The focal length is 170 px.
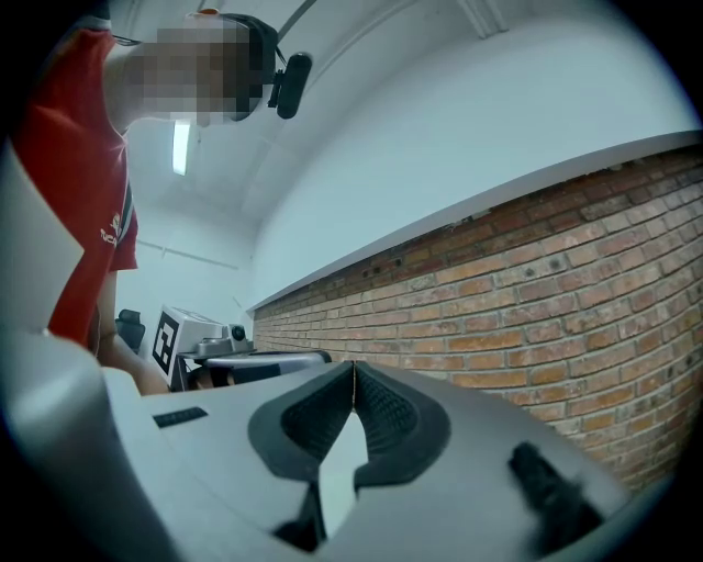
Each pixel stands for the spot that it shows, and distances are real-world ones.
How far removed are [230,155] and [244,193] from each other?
699mm

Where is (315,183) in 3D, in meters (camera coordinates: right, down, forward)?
(-0.329, -0.817, 1.261)

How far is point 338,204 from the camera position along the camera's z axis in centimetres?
90.9

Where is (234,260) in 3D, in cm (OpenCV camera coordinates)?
(-204.3, -34.4, 244.7)

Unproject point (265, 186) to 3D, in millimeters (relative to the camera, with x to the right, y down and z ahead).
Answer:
(-1360, -1441, 2138)

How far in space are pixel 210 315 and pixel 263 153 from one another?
94.65 inches

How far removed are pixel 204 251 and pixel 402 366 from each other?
10.406 feet

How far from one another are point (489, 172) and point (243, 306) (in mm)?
3046

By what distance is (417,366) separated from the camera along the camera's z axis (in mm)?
545

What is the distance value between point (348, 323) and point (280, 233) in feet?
4.33

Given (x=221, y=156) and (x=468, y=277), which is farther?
(x=221, y=156)

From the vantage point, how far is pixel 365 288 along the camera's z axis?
82.1 centimetres

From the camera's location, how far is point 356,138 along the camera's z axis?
975 mm

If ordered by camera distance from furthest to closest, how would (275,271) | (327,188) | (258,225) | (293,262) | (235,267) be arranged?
(258,225), (235,267), (275,271), (293,262), (327,188)

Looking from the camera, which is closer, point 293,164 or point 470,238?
point 470,238

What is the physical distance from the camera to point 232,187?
2.08m

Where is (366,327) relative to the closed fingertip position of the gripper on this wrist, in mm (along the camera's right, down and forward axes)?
(60, 166, 653)

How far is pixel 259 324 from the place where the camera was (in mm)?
2046

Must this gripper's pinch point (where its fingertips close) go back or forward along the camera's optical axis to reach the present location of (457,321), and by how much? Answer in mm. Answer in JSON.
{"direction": "forward", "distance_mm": 382}

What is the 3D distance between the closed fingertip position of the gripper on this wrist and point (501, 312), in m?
0.53

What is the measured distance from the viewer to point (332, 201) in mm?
976

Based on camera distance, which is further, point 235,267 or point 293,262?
point 235,267

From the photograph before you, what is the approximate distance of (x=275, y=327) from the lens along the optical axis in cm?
159.1

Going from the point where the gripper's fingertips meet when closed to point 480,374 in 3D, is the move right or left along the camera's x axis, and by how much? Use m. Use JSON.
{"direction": "right", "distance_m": 0.389}

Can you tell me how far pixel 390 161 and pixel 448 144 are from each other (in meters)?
0.28

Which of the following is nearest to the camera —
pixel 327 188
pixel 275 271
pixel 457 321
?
pixel 457 321

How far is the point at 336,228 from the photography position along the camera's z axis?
2.829 feet
